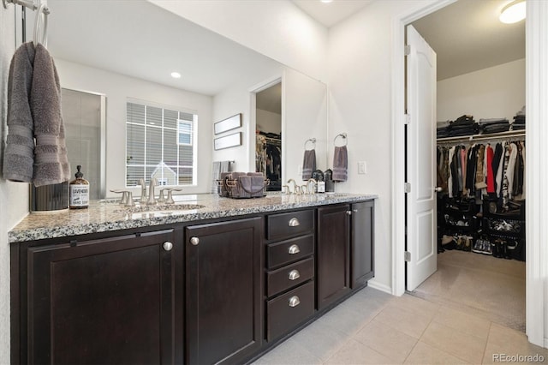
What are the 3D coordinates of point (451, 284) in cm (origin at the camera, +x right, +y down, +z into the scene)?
(173, 100, 243)

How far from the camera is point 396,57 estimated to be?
2.23 m

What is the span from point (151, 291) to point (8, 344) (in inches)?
15.8

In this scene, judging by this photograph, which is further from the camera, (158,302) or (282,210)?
(282,210)

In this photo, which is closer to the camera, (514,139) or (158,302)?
(158,302)

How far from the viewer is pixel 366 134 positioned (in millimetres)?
2461

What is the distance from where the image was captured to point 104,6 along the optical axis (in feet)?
4.64

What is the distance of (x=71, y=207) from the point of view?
1.22 meters

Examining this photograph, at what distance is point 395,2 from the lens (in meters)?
2.26

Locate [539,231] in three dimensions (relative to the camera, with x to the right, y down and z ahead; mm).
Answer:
(1649, 306, 1546)

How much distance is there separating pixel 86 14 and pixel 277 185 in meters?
1.74

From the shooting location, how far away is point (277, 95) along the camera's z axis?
234cm

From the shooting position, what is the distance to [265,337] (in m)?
1.41

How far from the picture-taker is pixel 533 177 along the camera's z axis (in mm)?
1563

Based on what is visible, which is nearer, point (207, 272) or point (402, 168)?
point (207, 272)

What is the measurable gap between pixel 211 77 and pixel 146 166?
82 cm

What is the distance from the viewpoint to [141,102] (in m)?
1.56

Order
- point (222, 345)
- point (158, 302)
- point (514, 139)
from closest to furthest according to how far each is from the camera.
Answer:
1. point (158, 302)
2. point (222, 345)
3. point (514, 139)

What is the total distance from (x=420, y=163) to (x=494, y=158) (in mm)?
2058

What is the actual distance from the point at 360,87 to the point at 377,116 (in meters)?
0.38

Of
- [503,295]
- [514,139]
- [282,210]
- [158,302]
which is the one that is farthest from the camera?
[514,139]

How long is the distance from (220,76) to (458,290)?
111 inches

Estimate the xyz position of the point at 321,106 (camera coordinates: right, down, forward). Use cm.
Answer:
(53, -84, 275)
